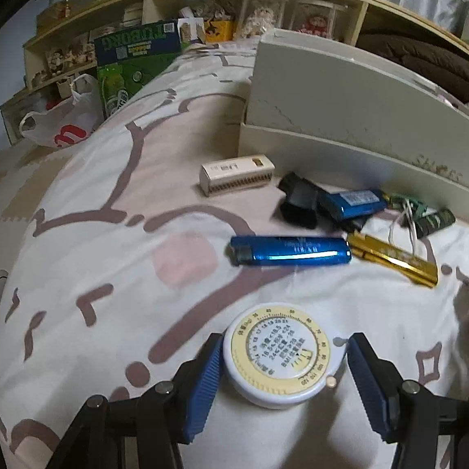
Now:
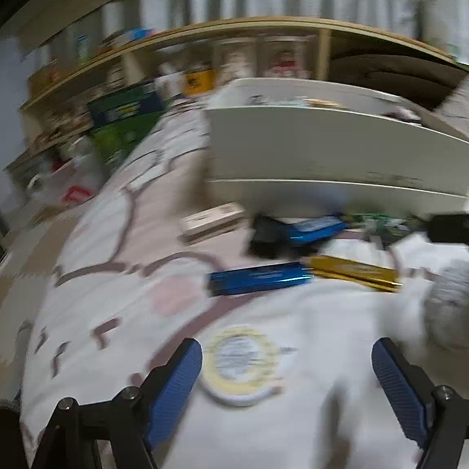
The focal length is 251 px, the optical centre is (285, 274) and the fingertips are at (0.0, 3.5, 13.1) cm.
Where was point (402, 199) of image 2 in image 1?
[440, 190]
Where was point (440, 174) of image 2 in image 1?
out of view
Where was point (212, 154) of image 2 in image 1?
[244, 97]
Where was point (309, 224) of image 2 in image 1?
[351, 197]
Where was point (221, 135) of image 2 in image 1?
[264, 74]
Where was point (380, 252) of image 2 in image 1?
[418, 241]
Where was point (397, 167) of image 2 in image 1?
[444, 157]
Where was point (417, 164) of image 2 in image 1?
[462, 159]
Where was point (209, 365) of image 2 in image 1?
[239, 352]
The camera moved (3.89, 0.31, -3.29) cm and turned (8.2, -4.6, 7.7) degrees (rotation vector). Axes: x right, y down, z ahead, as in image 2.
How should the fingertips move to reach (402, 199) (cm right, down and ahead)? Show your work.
In image 1: (440, 190)
Lens distortion: too large to triangulate
Depth by eye ≈ 24.2 cm
Right of the camera ≈ 12.8 cm
Down from the camera ≈ -8.1 cm
From the fingertips = (right, down, depth) − fingertips = (12.8, -8.1, 24.2) − (0.0, 3.5, 13.1) = (12.8, -11.6, 11.1) cm
Between the fingers? no
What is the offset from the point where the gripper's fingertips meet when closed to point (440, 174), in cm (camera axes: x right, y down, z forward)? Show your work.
In image 1: out of view, so can't triangulate
Depth by eye ≈ 22.0 cm
Right of the camera ≈ 17.0 cm
Down from the camera ≈ -11.0 cm
From the fingertips = (right, down, depth) − fingertips = (17.0, -11.0, 22.0) − (0.0, 3.5, 13.1) = (17.0, -14.5, 8.9) cm
Between the fingers? no
